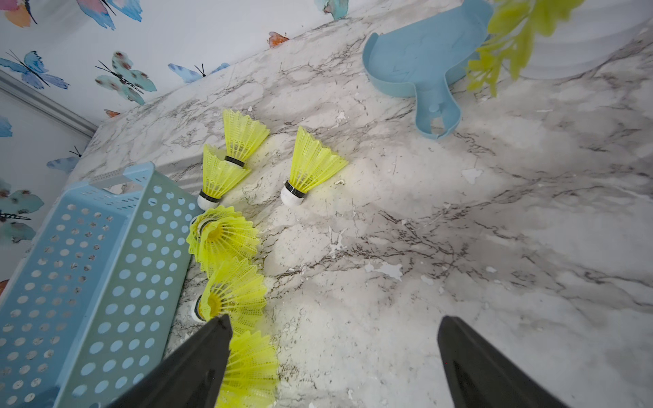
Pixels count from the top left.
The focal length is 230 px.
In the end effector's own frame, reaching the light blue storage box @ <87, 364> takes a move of 20.5 centimeters left, 11.3 centimeters down and 5.2 centimeters forward.
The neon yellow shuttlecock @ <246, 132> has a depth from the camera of 30.6 centimeters.
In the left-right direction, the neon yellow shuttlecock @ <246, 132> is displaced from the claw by 11.2 centimeters left.
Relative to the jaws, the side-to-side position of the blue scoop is 10.5 centimeters right.
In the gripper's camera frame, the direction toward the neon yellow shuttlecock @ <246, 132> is up.
